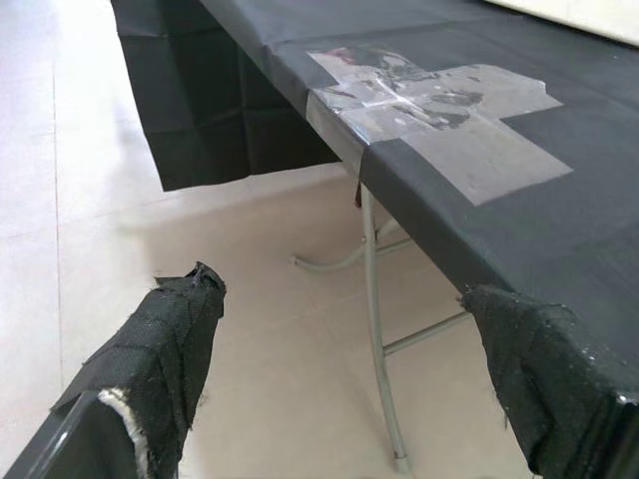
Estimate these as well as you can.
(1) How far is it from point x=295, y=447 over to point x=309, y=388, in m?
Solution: roughly 0.114 metres
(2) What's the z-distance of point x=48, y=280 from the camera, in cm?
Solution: The depth is 100.6 centimetres.
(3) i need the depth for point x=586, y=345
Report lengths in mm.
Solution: It's 68 millimetres away.
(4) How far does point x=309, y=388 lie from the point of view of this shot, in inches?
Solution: The camera is 32.9 inches from point x=309, y=388.
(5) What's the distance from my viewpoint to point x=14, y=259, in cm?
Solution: Somewhere near 104.9 centimetres.
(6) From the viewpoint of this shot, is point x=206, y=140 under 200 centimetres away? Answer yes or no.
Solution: yes
